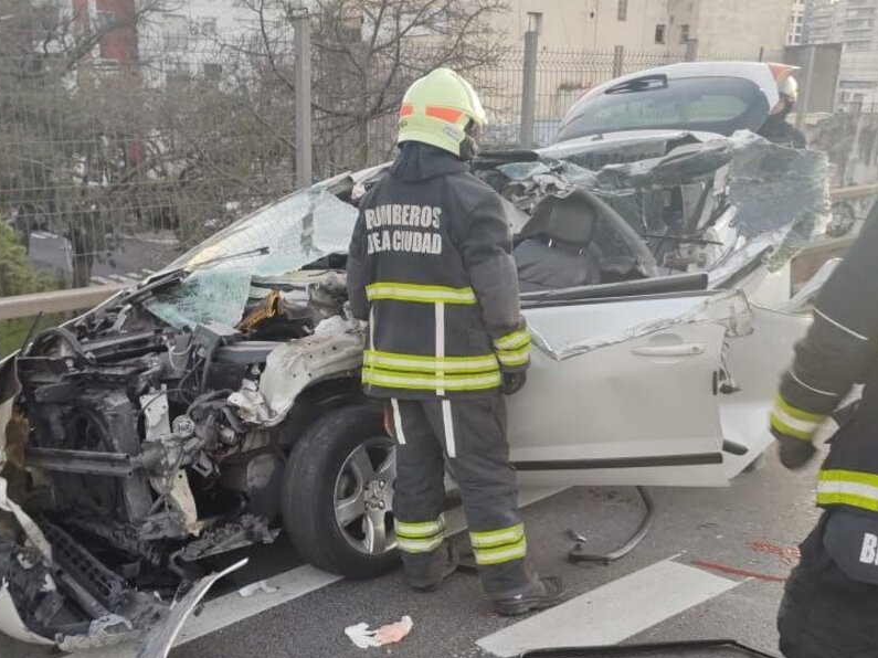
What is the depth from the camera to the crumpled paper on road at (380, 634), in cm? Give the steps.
Edges: (346, 636), (414, 624)
Real size parallel to the image plane ≈ 25.3 cm
Apparent size = √((414 − 346)² + (636 − 624)²) = 69 px
Focal length ≈ 900 px
Distance = focal length × real size / apparent size = 900 × 25.3 / 69 = 330.0 cm
